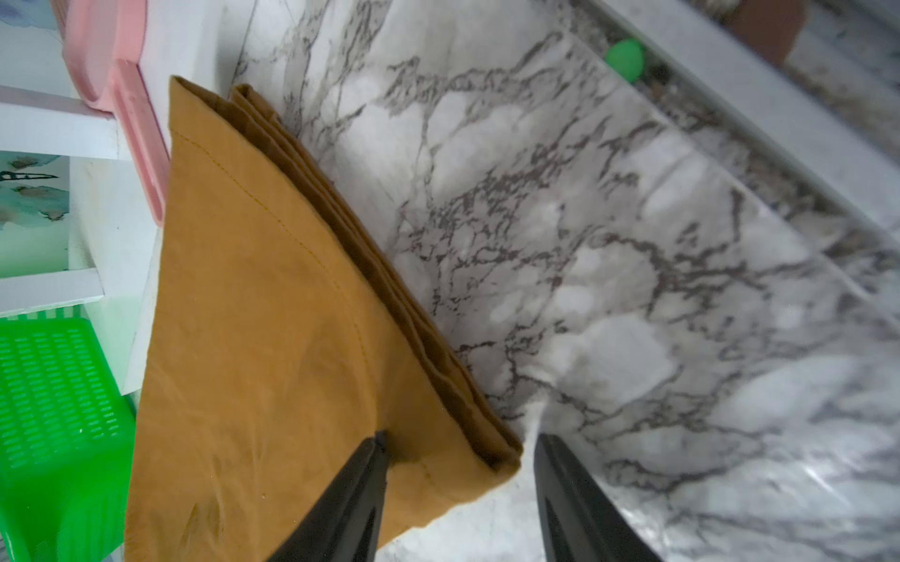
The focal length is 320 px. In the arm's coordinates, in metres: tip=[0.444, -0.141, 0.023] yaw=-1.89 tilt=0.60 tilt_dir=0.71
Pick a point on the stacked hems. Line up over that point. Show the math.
Stacked hems: pixel (486, 439)
Spot straight below the gripper: (486, 436)
Error right in the image ≈ 0.005 m
Error up in the image ≈ 0.008 m
Image right, in the arm's axes = (cos(yaw), sin(yaw)) = (cos(-1.89), sin(-1.89)) = (-0.314, -0.949)
Image up, in the arm's axes = (-sin(yaw), cos(yaw)) = (0.949, -0.314)
Move = error right × image right + error up × image up = 0.005 × (-0.314, -0.949) + 0.008 × (0.949, -0.314) = (0.006, -0.007) m
New position = tip + move = (0.444, -0.141) + (0.006, -0.007) = (0.450, -0.148) m
Length of the move = √(0.006² + (-0.007)²) = 0.009 m
Lined up before the move (within 0.02 m)? 0.009 < 0.02, so yes
